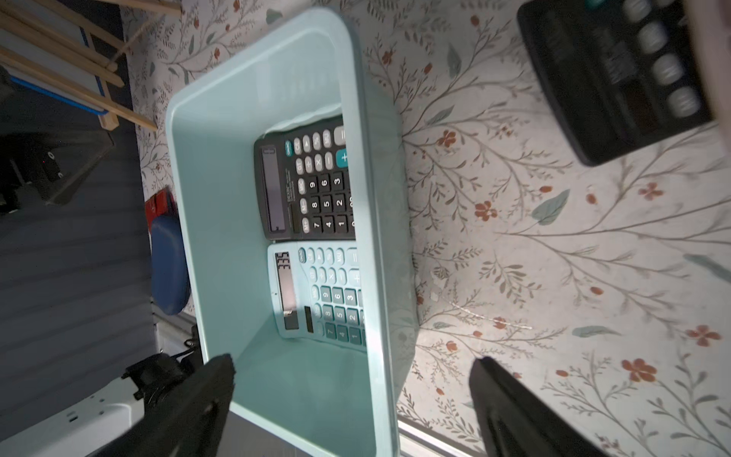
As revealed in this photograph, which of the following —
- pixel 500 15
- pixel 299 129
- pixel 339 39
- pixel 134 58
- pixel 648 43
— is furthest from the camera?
pixel 134 58

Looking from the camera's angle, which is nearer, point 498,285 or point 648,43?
point 648,43

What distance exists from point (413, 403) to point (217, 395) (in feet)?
1.008

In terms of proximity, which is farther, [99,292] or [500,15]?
[99,292]

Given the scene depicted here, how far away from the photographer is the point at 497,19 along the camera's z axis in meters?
0.223

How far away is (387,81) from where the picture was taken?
0.919 feet

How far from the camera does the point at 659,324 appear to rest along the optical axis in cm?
19.8

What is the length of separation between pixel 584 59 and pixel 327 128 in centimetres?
20.9

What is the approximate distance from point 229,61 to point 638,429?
0.424 metres

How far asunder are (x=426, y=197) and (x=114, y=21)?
76.5 centimetres

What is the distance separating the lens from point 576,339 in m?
0.225

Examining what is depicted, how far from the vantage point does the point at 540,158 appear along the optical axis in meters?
0.221

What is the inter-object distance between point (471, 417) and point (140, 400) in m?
0.470

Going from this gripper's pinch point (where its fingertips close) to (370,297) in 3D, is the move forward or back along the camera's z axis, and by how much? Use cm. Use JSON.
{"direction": "forward", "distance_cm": 5.6}

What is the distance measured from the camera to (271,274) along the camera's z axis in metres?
0.328

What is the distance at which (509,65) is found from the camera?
22.3 centimetres

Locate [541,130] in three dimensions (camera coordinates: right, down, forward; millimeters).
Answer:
(160, -74, 218)

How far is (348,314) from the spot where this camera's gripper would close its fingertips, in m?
0.198

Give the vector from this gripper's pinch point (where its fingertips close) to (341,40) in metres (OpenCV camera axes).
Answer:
(-0.008, -0.143, 0.043)

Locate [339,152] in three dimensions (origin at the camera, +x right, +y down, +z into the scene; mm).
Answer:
(-15, -68, 262)

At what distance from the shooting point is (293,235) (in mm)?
311

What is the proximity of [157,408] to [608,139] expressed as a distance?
0.876 feet

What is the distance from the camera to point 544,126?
0.216 metres

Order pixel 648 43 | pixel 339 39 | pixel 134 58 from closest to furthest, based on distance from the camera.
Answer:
1. pixel 339 39
2. pixel 648 43
3. pixel 134 58

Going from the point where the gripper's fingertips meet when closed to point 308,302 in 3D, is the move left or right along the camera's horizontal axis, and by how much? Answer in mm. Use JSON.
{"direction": "left", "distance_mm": 57}

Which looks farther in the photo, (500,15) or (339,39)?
(500,15)

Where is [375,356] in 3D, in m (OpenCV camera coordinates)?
(0.013, 0.075, 0.156)
